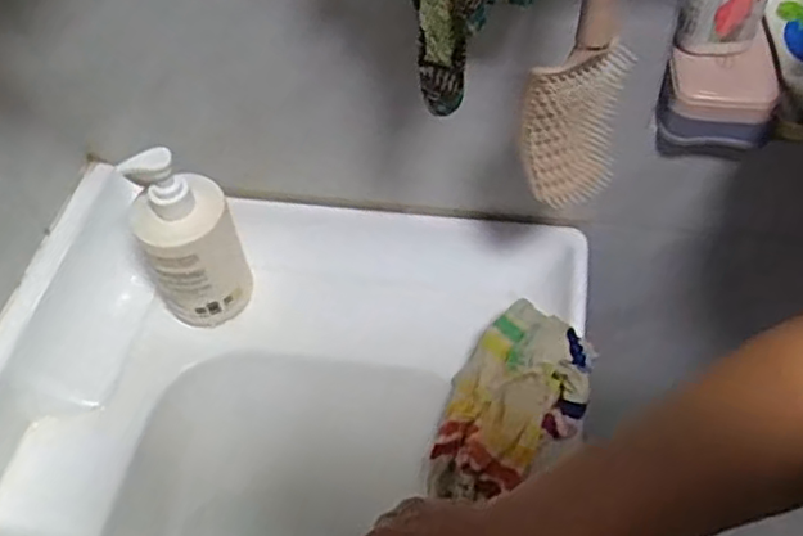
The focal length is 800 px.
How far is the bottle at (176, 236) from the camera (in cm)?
67.0
